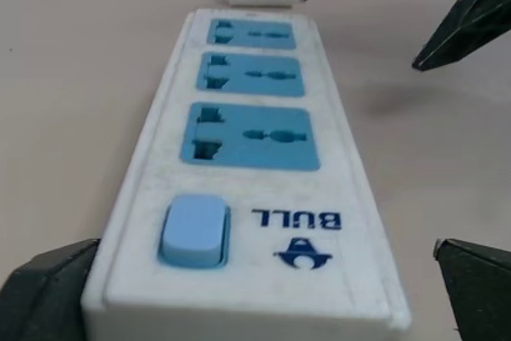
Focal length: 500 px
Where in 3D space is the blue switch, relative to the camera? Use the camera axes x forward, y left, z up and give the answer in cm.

(9.7, 0.5, -0.1)

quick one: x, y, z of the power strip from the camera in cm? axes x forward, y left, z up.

(9.1, -0.4, -1.1)

